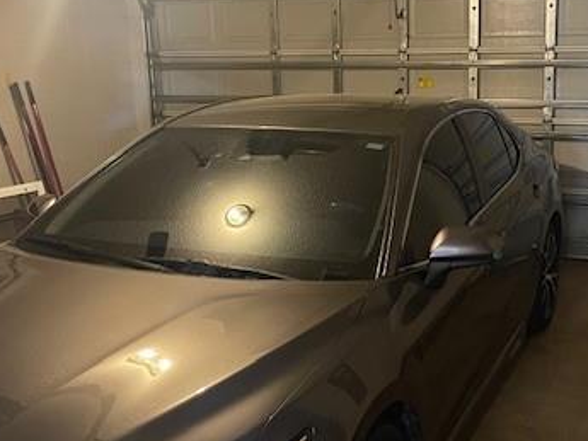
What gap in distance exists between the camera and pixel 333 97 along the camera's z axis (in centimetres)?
328

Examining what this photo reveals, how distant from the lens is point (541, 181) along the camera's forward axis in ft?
13.8

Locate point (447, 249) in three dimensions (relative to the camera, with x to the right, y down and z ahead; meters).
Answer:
(0.47, 0.09, 2.52)

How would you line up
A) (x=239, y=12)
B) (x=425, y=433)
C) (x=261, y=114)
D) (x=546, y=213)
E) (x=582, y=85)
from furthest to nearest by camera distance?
(x=239, y=12) → (x=582, y=85) → (x=546, y=213) → (x=261, y=114) → (x=425, y=433)

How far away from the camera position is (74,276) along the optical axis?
2.50 m

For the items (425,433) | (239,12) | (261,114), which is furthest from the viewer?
(239,12)

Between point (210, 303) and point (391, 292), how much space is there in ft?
1.71

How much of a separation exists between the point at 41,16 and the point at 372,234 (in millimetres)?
5586

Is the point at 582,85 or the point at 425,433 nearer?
the point at 425,433

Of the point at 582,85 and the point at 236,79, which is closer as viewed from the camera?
the point at 582,85

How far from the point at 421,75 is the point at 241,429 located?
208 inches

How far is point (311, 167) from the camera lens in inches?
110

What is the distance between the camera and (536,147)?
4444 millimetres

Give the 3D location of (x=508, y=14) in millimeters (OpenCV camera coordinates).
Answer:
(1629, -1564, 6211)

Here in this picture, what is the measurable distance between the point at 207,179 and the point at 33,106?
4585 millimetres

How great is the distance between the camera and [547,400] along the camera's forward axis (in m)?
3.65

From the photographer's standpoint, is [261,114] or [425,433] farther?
[261,114]

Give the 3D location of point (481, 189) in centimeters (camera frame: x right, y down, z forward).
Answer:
(76, -12, 333)

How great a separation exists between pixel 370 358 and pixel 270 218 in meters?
0.65

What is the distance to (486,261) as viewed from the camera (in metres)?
2.60

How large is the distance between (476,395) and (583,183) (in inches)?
144

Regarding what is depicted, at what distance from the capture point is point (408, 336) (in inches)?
93.4

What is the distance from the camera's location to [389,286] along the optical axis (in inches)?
94.6
